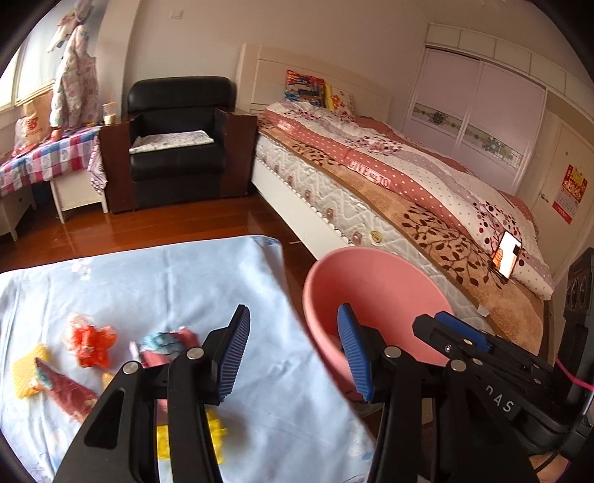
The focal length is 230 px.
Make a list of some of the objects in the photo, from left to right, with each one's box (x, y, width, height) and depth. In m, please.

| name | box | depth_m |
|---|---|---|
| black leather armchair | [128, 77, 129, 131] | 1.226 |
| red snack wrapper | [130, 327, 70, 94] | 0.159 |
| bed | [236, 44, 316, 309] | 0.834 |
| patterned pillow | [285, 69, 40, 39] | 1.571 |
| pink plastic basin | [303, 247, 149, 146] | 0.380 |
| patterned pillow | [326, 84, 28, 32] | 1.739 |

